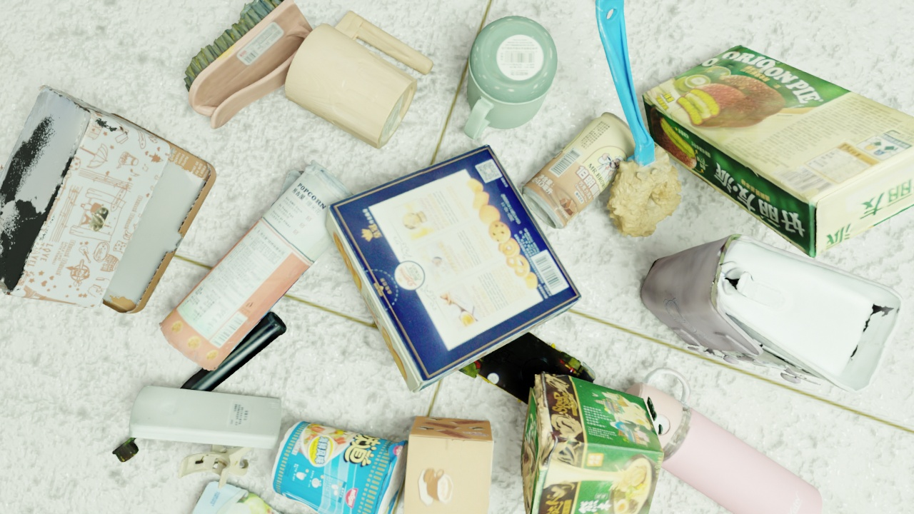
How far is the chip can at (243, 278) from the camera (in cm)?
63.5
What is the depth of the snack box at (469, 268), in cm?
61.4
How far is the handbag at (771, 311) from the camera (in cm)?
57.8
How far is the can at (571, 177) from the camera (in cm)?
65.3
